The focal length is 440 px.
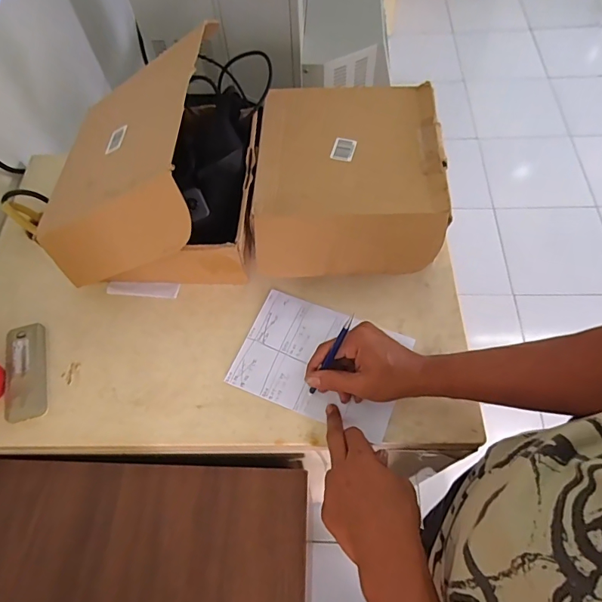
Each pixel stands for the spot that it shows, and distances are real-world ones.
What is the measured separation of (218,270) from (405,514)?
369 millimetres

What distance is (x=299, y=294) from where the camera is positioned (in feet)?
2.021

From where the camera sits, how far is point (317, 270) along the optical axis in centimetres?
57.1

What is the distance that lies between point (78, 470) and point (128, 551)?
11.8 cm

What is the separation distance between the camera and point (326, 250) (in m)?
0.565

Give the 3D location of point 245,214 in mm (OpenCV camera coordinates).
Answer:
(-71, -111, 568)

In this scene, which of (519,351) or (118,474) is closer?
(519,351)

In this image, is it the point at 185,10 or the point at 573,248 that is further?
the point at 573,248

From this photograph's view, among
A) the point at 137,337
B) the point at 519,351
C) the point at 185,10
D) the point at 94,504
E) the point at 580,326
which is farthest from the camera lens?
the point at 580,326

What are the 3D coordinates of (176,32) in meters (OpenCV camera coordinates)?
(-0.247, -0.531, 0.872)

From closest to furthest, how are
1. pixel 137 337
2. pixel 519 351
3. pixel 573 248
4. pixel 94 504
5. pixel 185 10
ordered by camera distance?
pixel 519 351
pixel 94 504
pixel 137 337
pixel 185 10
pixel 573 248

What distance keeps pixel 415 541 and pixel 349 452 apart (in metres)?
0.103

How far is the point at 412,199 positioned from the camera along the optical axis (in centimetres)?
56.6

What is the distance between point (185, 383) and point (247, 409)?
0.089 metres

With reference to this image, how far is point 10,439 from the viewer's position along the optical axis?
0.537 meters

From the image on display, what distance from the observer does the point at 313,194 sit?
0.584 meters

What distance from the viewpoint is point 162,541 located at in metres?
0.524

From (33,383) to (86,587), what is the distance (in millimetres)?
245

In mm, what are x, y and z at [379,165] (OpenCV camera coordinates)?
(107, -184, 601)

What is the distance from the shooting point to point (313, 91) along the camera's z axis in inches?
25.56

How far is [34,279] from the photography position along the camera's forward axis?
622 mm

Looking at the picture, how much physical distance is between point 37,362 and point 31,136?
1.425 feet

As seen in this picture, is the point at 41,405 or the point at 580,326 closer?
the point at 41,405
